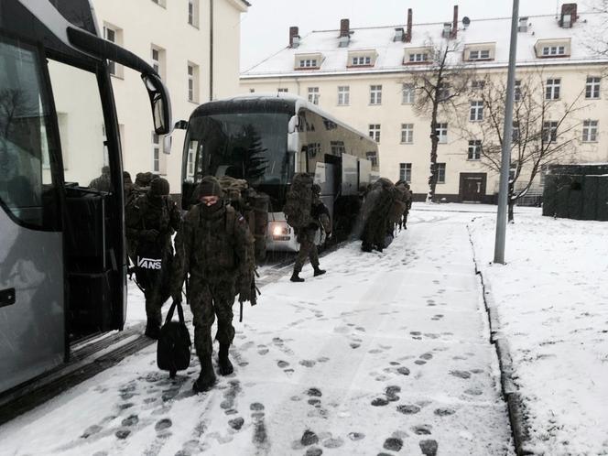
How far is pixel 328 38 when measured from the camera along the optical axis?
5147 centimetres

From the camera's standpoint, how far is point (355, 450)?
11.4 feet

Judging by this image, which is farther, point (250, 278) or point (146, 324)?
point (146, 324)

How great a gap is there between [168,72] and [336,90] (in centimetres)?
2782

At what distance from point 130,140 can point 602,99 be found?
126 ft

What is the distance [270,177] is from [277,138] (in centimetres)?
82

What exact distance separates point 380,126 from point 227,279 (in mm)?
43699

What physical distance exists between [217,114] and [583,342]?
8402mm

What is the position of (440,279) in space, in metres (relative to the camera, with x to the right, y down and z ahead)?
(2.50, 0.95, 9.52)

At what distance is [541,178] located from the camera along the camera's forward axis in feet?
137

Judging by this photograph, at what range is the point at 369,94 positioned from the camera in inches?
1823

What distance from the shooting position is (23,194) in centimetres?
375

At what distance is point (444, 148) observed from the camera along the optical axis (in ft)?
147

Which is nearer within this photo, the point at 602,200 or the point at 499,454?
the point at 499,454

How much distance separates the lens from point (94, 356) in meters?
5.22

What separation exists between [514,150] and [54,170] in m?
40.3

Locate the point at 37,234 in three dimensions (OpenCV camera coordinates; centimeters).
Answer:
(-195, 5, 381)

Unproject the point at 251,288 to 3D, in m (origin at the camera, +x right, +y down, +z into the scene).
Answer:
(-0.50, 0.57, 4.91)

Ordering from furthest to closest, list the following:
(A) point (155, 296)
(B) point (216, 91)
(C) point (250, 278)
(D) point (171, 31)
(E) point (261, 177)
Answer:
1. (B) point (216, 91)
2. (D) point (171, 31)
3. (E) point (261, 177)
4. (A) point (155, 296)
5. (C) point (250, 278)

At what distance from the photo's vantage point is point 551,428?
3.42m

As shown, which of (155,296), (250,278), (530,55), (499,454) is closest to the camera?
(499,454)

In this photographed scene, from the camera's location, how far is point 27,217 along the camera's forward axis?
3.76 meters

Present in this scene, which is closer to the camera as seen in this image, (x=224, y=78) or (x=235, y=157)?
(x=235, y=157)
